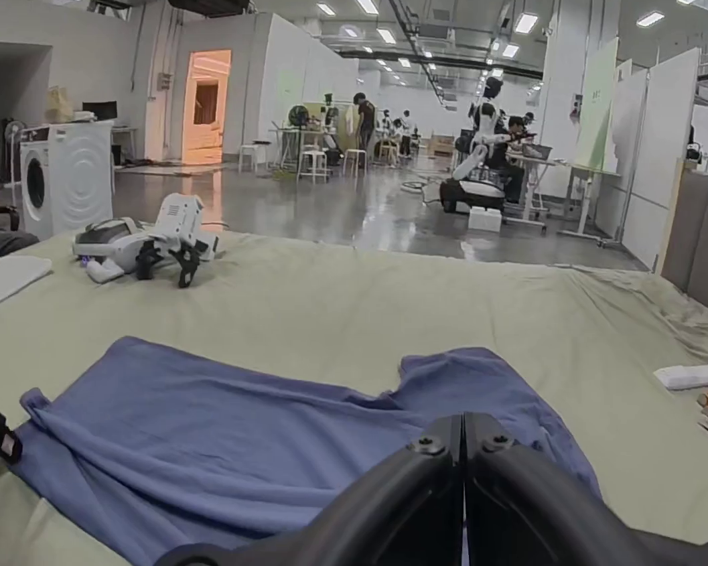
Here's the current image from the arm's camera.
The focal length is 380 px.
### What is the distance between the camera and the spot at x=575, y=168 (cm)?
About 334.4 cm.

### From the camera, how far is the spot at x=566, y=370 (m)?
About 0.516 m.

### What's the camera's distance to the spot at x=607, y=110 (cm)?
About 281.7 cm.

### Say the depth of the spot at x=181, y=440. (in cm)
About 40.1 cm.

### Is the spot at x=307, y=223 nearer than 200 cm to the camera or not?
No.

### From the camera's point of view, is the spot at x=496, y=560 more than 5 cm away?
Yes.

